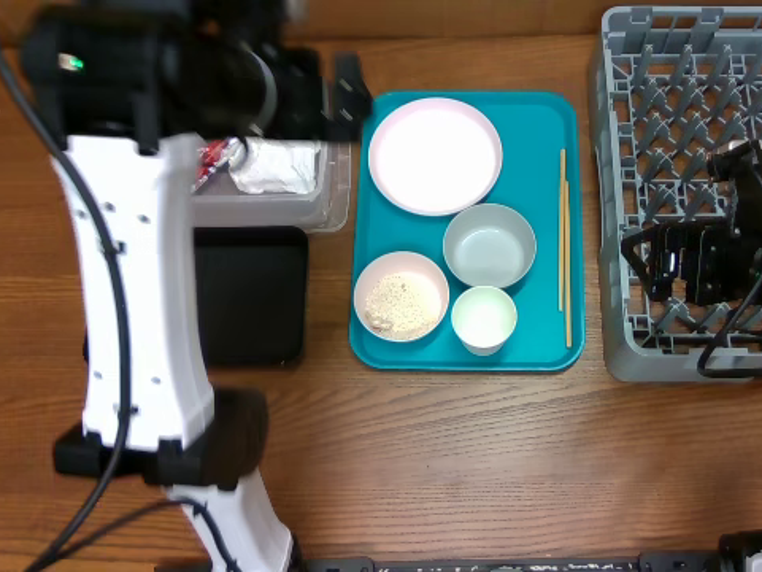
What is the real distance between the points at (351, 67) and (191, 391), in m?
0.261
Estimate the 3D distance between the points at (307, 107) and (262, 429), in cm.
23.8
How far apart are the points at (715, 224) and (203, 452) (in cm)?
42.6
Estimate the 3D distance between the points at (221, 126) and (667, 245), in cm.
35.5
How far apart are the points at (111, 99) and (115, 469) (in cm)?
24.4
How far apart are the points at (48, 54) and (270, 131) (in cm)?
18.7
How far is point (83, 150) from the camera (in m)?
0.376
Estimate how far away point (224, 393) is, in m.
0.500
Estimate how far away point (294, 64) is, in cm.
52.5
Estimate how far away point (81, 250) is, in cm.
39.4
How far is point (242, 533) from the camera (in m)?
0.583
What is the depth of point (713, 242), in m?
0.589
